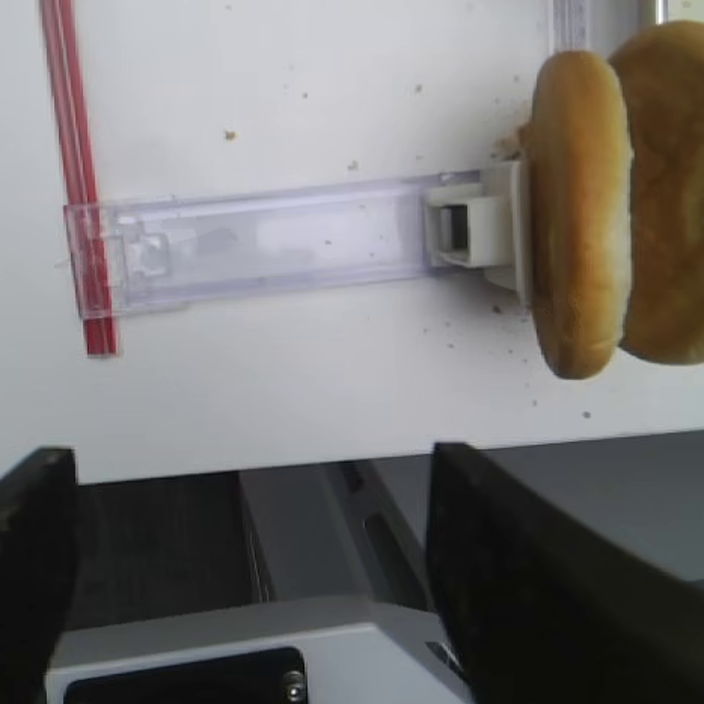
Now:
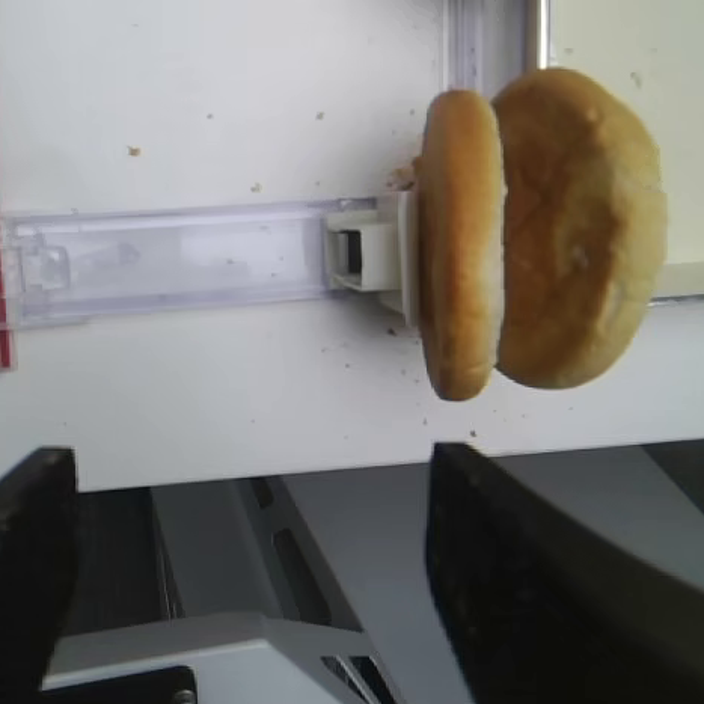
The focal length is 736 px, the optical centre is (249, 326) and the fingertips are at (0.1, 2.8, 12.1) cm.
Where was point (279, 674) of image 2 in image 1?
[387, 658]
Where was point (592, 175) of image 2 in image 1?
out of view
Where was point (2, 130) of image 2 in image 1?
[103, 121]
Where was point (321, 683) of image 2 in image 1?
[429, 669]
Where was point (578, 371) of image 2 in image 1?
out of view
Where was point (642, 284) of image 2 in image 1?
out of view
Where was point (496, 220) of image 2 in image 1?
[623, 186]
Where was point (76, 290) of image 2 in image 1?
[176, 275]
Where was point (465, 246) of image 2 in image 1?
[589, 215]
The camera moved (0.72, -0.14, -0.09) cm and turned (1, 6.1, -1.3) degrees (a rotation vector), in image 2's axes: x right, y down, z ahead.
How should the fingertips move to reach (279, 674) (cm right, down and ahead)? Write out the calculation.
Match in image 1: (387, 658)
Lens distortion: small, but the parallax is too slight for a reliable depth
Depth: about 26.8 cm
Right of the camera = (x - centre x) * depth / focal length = (279 - 249) * 26.8 / 736 = 1.1 cm
Down from the camera = (y - centre y) * depth / focal length = (674 - 326) * 26.8 / 736 = 12.7 cm
From the fingertips = (right, down, depth) - fingertips = (1.1, 12.7, 26.8) - (0.1, 2.8, 12.1) = (1.0, 9.9, 14.7) cm
Between the fingers? no
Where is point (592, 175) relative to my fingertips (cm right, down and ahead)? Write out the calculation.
Match in image 1: out of view, so can't triangulate
Depth: about 17.9 cm
Right of the camera = (x - centre x) * depth / focal length = (592 - 249) * 17.9 / 736 = 8.3 cm
Down from the camera = (y - centre y) * depth / focal length = (175 - 326) * 17.9 / 736 = -3.7 cm
From the fingertips = (right, down, depth) - fingertips = (8.3, -3.7, 17.9) - (0.1, 2.8, 12.1) = (8.2, -6.5, 5.8) cm
Between the fingers? no
